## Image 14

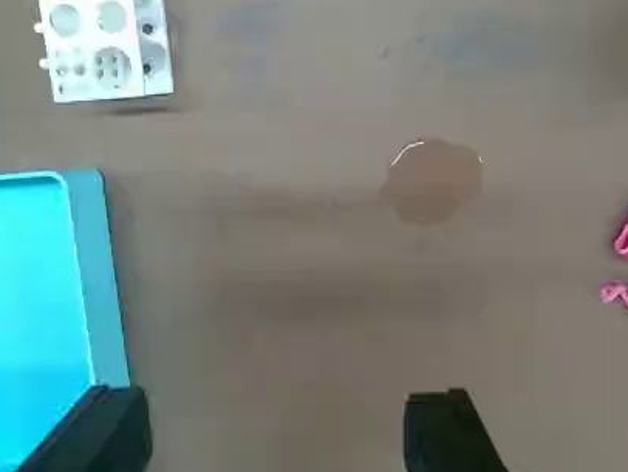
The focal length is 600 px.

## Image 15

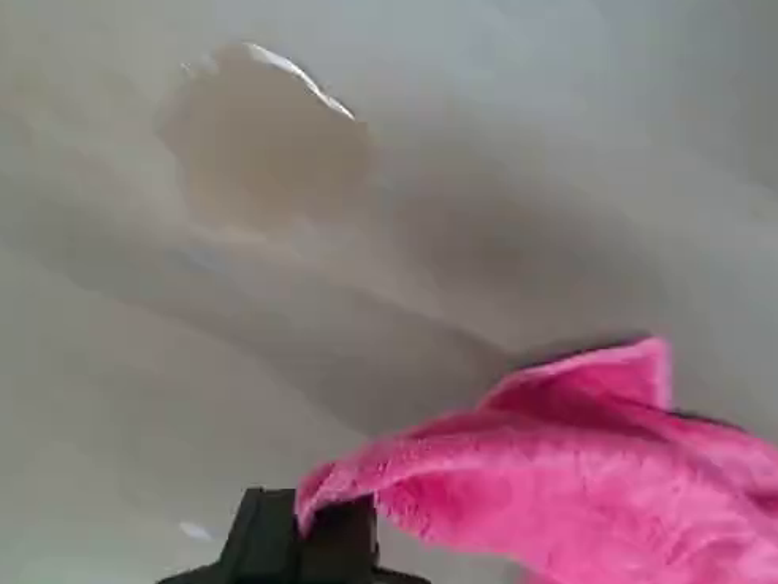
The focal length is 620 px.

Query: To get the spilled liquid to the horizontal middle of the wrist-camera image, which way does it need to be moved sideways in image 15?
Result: Right
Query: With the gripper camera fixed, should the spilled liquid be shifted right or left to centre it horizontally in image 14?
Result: Left
